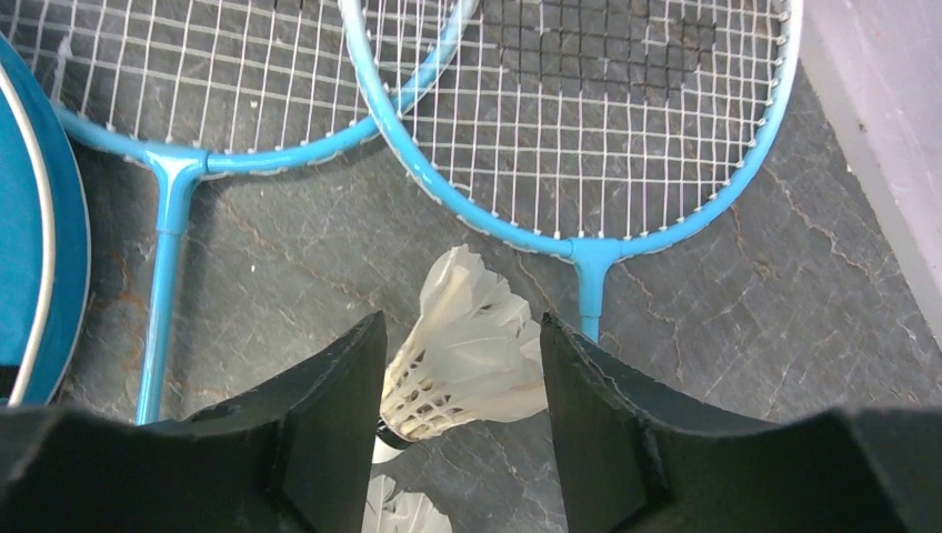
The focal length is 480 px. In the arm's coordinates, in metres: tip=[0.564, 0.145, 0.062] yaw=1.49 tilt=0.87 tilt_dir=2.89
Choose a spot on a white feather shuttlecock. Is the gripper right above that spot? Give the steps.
White feather shuttlecock: pixel (466, 366)
Where the gripper would land: (463, 322)
Error right in the image ≈ 0.000 m
Error up in the image ≈ -0.013 m
Image right, in the arm's axes = (cos(yaw), sin(yaw)) = (cos(1.49), sin(1.49)) = (0.081, 0.997)
Image up, in the arm's axes = (-sin(yaw), cos(yaw)) = (-0.997, 0.081)
Move = error right * image right + error up * image up = 0.000 * (0.081, 0.997) + (-0.013) * (-0.997, 0.081) = (0.013, -0.001) m
New position = tip + move = (0.564, 0.145) + (0.013, -0.001) = (0.577, 0.144) m
Distance to move = sqrt(0.013^2 + (-0.001)^2) = 0.013 m
Lined up (within 0.02 m)? 0.013 < 0.02, so yes
